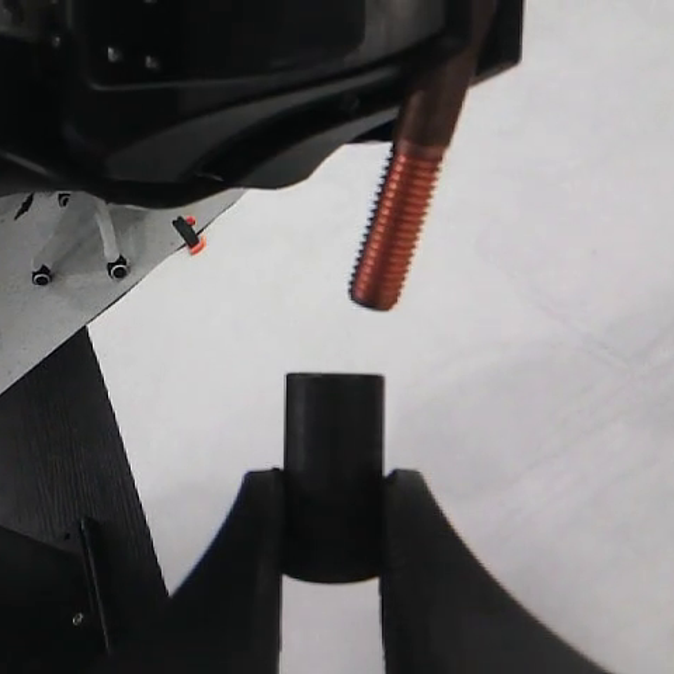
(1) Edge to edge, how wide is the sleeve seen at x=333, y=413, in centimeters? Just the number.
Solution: 1.6
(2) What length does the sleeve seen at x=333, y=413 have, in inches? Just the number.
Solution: 1.3
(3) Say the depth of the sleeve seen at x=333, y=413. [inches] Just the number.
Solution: 4.4
